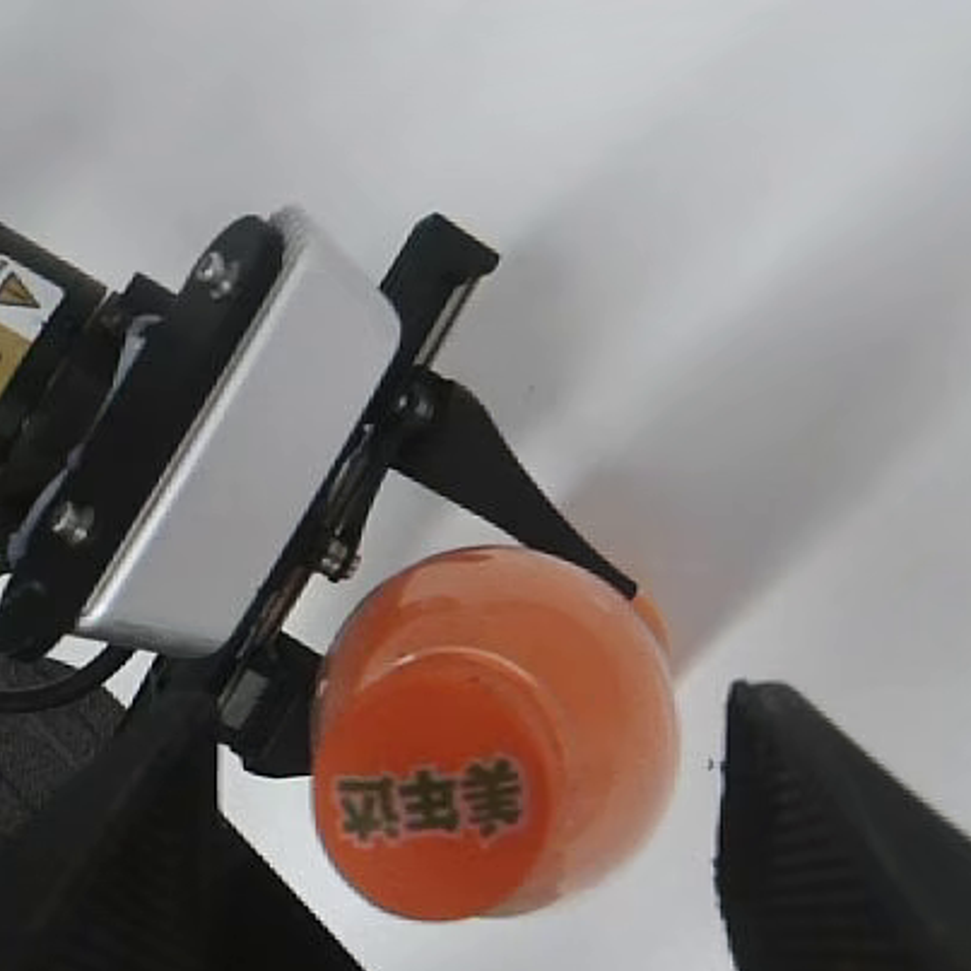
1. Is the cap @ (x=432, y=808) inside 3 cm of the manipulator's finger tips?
Yes
